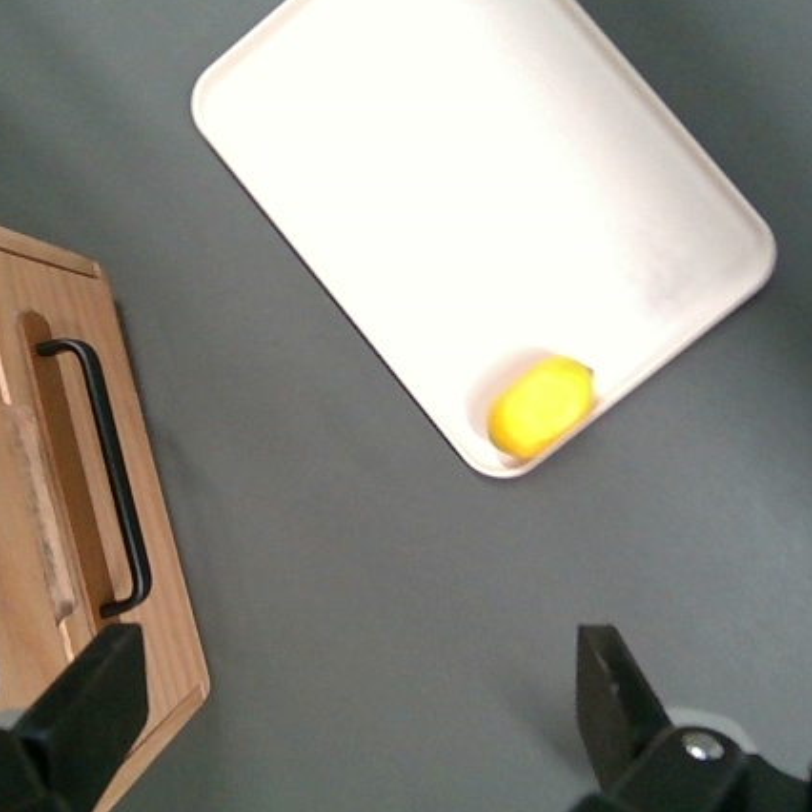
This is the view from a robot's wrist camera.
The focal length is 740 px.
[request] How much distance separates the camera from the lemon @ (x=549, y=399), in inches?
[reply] 19.4 inches
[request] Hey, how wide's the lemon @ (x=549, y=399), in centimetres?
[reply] 4.7 centimetres
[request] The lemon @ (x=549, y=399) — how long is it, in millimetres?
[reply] 80 millimetres
